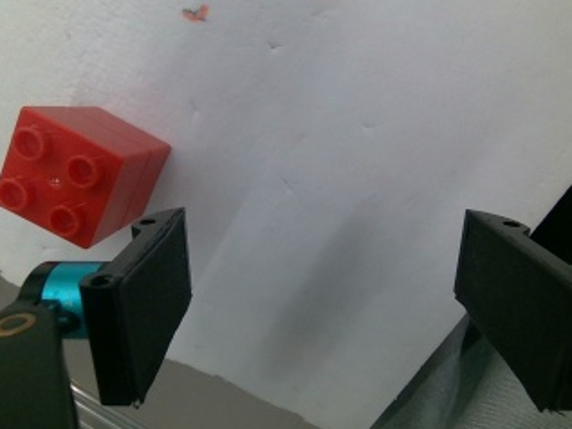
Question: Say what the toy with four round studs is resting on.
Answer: A white surface

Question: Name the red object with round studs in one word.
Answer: Brick

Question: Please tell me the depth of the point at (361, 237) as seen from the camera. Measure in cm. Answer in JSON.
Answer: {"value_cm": 14.4}

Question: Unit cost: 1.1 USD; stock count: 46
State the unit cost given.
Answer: The unit cost is 1.1 USD.

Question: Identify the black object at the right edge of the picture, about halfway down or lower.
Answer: It is a black gripper finger.

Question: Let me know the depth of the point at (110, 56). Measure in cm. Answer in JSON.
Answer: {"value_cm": 13.5}

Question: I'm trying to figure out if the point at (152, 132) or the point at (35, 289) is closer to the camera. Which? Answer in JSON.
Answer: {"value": "point at (35, 289)"}

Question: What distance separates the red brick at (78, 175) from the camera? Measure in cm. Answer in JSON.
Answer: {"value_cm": 10.5}

